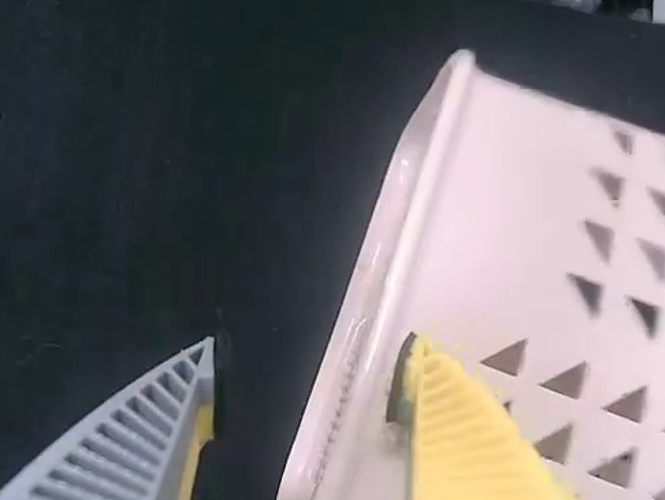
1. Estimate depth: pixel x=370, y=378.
Around 13.9 centimetres.
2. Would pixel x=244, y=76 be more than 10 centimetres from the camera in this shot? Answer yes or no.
Yes.
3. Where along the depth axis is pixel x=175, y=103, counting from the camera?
That's 22.4 centimetres.
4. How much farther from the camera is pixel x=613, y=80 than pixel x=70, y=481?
16.7 centimetres more distance.
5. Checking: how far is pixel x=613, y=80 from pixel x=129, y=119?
Estimated: 18.5 centimetres.
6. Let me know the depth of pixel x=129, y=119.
Close to 22.0 centimetres.
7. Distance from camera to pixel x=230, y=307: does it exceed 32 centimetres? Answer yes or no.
No.
